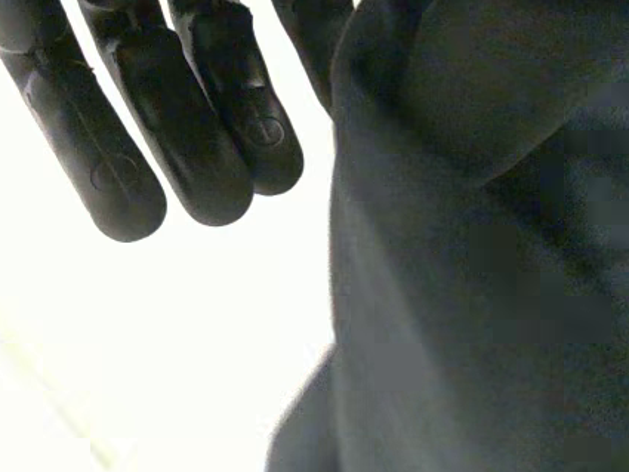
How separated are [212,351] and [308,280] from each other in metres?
0.153

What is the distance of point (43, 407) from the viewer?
2.284ft

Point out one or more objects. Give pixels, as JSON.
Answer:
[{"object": "cloth", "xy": [517, 315]}]

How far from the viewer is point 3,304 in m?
0.690

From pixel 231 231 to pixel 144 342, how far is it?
0.180 metres

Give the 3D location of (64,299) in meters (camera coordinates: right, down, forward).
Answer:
(-0.309, 0.079, 0.701)

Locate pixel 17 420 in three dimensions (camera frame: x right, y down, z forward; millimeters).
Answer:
(-335, 209, 634)

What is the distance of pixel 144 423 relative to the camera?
0.742m

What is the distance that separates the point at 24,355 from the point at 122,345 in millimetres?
121

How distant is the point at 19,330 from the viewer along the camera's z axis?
69.9cm

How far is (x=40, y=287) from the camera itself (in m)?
0.694

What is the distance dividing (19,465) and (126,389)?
0.512 ft

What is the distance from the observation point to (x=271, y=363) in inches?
29.52

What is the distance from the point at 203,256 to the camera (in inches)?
28.24

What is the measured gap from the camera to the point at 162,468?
0.674 m
